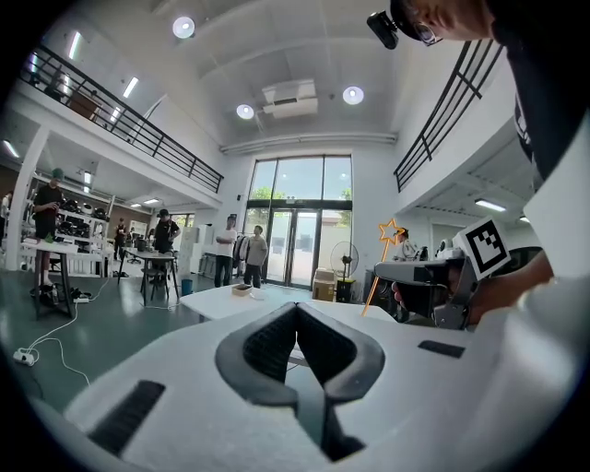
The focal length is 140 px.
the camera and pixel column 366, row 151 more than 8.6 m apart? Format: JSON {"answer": false}
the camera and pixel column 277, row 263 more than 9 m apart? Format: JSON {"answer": false}
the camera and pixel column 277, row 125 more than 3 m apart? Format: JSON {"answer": true}
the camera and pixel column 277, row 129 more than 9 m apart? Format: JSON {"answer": false}
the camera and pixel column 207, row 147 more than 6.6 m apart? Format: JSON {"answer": false}
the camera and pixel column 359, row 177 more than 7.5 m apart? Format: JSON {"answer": false}
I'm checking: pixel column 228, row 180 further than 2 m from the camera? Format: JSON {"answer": true}
